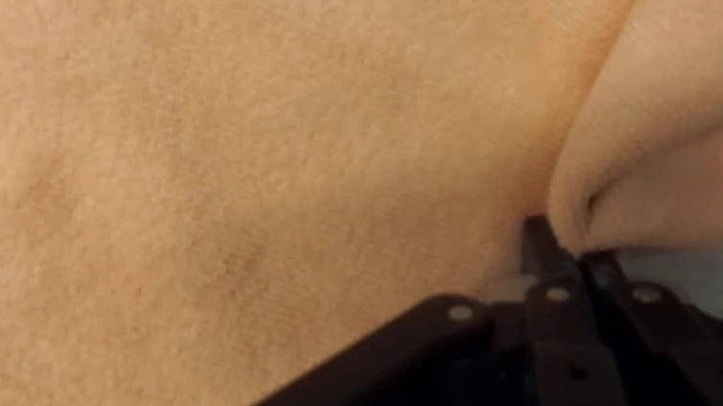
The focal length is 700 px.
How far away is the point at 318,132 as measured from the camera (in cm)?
15.8

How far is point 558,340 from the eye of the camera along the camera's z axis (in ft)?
0.348

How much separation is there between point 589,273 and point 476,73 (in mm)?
52

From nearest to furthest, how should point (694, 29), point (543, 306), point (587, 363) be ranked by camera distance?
point (587, 363) → point (543, 306) → point (694, 29)

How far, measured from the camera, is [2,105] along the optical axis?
0.512 ft

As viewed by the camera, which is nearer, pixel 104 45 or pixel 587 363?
pixel 587 363

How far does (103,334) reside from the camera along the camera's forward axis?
162mm

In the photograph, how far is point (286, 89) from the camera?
15.7cm

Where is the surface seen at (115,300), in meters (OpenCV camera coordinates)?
(-0.054, 0.021, 0.161)

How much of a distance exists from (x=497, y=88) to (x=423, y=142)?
0.021m

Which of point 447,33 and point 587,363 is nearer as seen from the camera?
point 587,363

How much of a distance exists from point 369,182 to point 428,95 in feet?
0.078

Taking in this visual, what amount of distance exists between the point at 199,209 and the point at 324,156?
0.097 feet

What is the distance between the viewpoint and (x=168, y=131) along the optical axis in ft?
0.514

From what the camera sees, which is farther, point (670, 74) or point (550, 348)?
point (670, 74)

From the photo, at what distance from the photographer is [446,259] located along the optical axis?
165 mm

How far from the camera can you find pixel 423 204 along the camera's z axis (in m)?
0.161

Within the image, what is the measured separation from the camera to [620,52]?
0.149 meters

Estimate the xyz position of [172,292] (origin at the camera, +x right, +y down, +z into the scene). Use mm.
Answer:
(-41, 20, 161)

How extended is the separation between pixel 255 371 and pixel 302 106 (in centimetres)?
6.1

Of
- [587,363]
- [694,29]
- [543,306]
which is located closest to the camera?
[587,363]

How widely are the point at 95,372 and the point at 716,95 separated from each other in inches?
5.90

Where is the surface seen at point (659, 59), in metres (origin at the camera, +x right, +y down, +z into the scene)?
(0.065, -0.031, 0.147)
